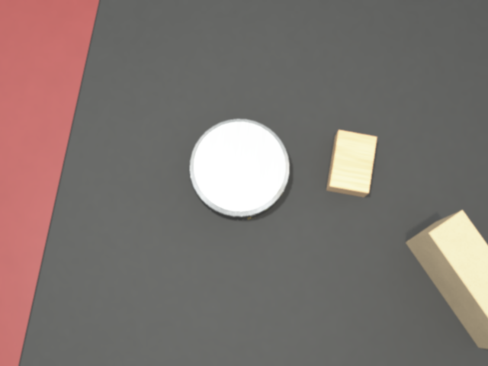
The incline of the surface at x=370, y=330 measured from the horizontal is 0°.
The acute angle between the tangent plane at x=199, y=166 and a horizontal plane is 0°.
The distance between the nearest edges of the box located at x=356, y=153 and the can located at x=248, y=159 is 3.7 cm.
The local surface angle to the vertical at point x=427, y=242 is 0°.
